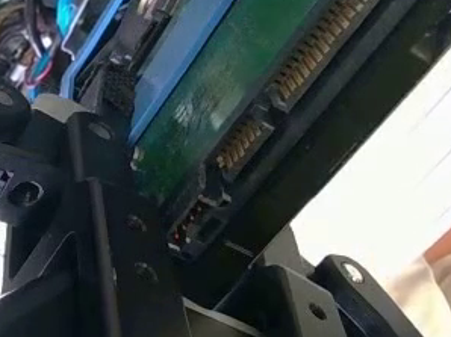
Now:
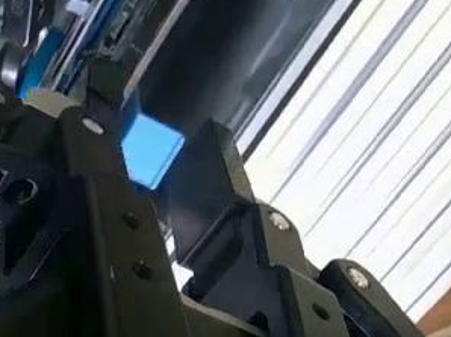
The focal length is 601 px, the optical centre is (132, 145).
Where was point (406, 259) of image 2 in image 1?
[434, 173]
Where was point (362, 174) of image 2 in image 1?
hidden
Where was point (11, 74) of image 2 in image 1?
out of view
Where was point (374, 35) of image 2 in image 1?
out of view
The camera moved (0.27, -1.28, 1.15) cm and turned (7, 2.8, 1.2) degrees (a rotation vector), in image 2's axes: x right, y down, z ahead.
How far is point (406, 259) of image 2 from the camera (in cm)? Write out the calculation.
In image 1: (434, 173)
Lens distortion: small
Corrected for the turn = (434, 173) rotated by (-7, -2.8, -1.2) degrees = (403, 240)
Parallax in y = 240 - 259 = -19 px
Pixels from centre = 240 - 145 = 95 px
Depth = (focal length * move down - pixels from centre * move ahead) / parallax = (601 * (-1.28) - 95 * 1.15) / (-19) = (-769.28 - 109.25) / (-19) = -878.53 / (-19) = 46.2 cm
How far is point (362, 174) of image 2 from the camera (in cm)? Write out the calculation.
In image 1: hidden, so can't triangulate
Depth ≈ 42.2 cm
